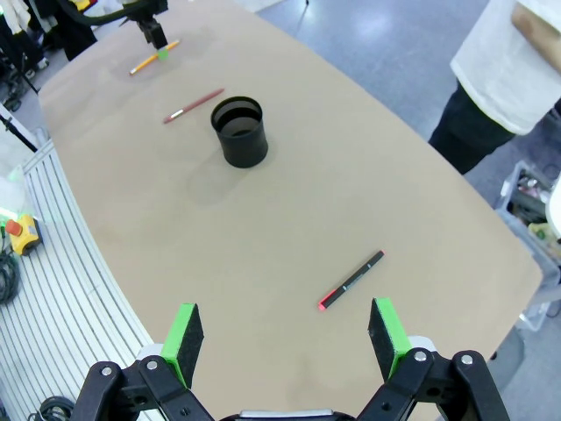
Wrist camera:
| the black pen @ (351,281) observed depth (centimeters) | 47 |
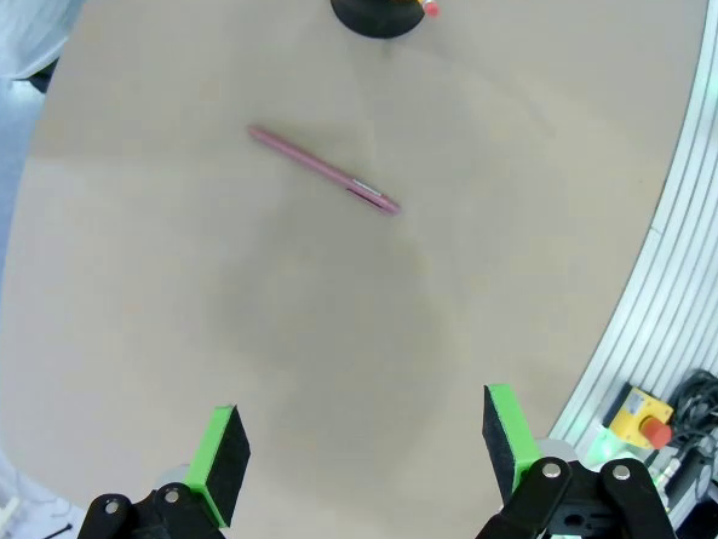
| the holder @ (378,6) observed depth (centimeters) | 27 |
